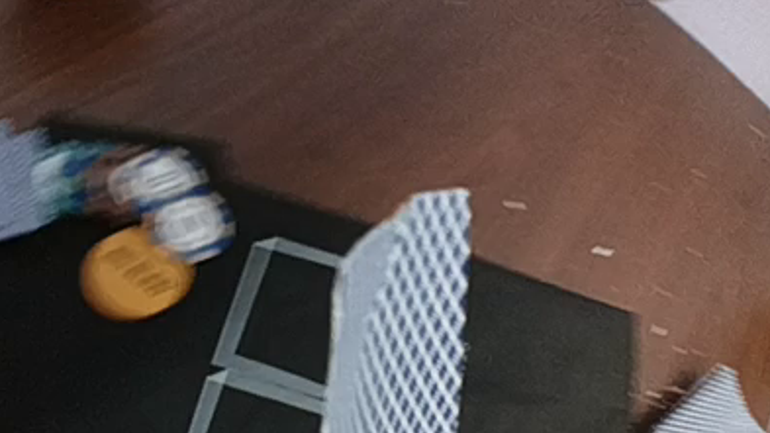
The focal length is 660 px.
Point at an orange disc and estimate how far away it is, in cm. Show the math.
Pixel: (136, 281)
Edges: (105, 314), (158, 246)
Apparent span = √((158 - 105)² + (314 - 246)²) = 86 px
Real span ≈ 4.4 cm
Depth = focal length · real span / apparent span = 660 · 4.4 / 86 = 33.8 cm
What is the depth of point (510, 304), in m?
0.357
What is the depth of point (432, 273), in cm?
11.1
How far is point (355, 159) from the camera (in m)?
0.395
